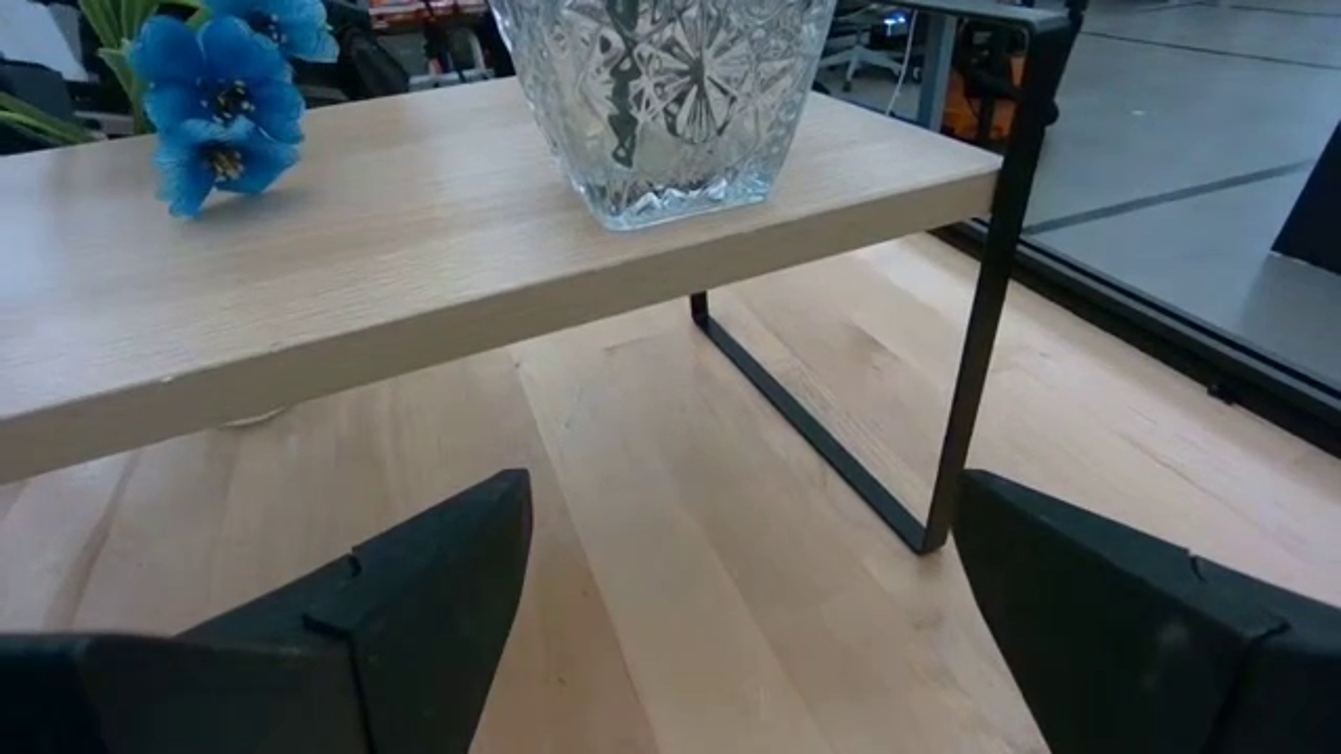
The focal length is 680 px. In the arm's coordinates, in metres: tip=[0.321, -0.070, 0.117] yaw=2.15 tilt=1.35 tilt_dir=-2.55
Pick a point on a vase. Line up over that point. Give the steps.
Vase: at (663, 80)
Where the gripper would land: below the image
Offset right in the image ≈ -0.008 m
Offset up in the image ≈ 0.061 m
Image right, in the arm's axes = (cos(yaw), sin(yaw)) = (cos(2.15), sin(2.15)) = (-0.547, 0.837)
Image up, in the arm's axes = (-sin(yaw), cos(yaw)) = (-0.837, -0.547)
Move = offset right × image right + offset up × image up = -0.008 × (-0.547, 0.837) + 0.061 × (-0.837, -0.547) = (-0.047, -0.040) m
Target = tip + move = (0.321, -0.070) + (-0.047, -0.040) = (0.274, -0.110) m
Length of the move = √((-0.047)² + (-0.040)²) = 0.062 m
Already lined up (within 0.02 m)? 0.062 ≥ 0.02, so no
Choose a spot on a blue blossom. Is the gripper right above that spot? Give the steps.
Blue blossom: at (216, 72)
Where the gripper would land: below the image
Offset right in the image ≈ -0.118 m
Offset up in the image ≈ 0.100 m
Image right, in the arm's axes = (cos(yaw), sin(yaw)) = (cos(2.15), sin(2.15)) = (-0.547, 0.837)
Image up, in the arm's axes = (-sin(yaw), cos(yaw)) = (-0.837, -0.547)
Move = offset right × image right + offset up × image up = -0.118 × (-0.547, 0.837) + 0.100 × (-0.837, -0.547) = (-0.019, -0.153) m
Target = tip + move = (0.321, -0.070) + (-0.019, -0.153) = (0.302, -0.223) m
Length of the move = √((-0.019)² + (-0.153)²) = 0.154 m
Lined up (within 0.02 m)? 0.154 ≥ 0.02, so no
